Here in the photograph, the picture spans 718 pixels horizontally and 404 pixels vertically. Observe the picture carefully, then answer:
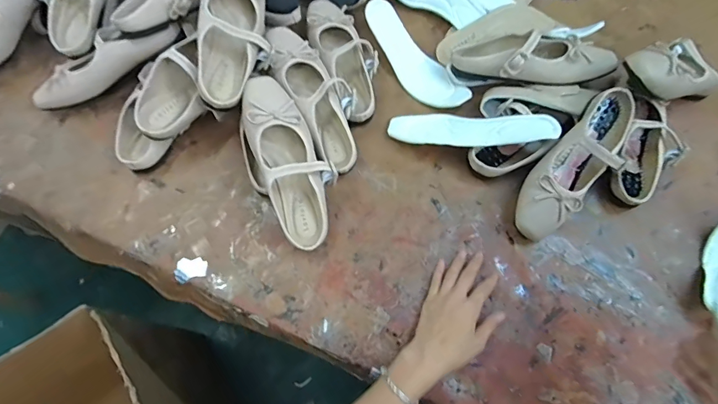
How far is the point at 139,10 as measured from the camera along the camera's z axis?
0.593 metres

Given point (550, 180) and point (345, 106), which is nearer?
point (550, 180)

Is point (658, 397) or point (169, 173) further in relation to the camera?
point (169, 173)

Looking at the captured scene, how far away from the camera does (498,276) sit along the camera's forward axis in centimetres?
53.6

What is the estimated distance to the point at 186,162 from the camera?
61.6 cm

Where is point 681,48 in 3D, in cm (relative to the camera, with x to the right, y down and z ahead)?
(49.8, -23.7, 60.1)

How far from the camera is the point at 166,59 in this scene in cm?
55.8

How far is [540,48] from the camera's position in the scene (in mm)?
639

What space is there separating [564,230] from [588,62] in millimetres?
261

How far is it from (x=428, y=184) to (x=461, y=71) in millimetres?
197

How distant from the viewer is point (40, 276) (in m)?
1.132

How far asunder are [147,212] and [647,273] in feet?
2.364

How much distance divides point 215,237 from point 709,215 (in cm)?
71.7

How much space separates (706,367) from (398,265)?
335 millimetres

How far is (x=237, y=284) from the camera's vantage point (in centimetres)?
53.7

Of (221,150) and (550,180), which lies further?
(221,150)

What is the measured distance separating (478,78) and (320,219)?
13.44 inches

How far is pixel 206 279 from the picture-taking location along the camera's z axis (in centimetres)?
53.8

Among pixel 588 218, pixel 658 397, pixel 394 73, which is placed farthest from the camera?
pixel 394 73

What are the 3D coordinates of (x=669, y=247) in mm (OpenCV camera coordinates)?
(445, 66, 553)

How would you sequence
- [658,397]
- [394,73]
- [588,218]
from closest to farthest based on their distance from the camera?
[658,397] < [588,218] < [394,73]

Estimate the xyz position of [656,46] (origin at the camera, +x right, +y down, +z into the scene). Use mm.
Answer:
(424, -221, 556)

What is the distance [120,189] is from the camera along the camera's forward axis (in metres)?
0.590
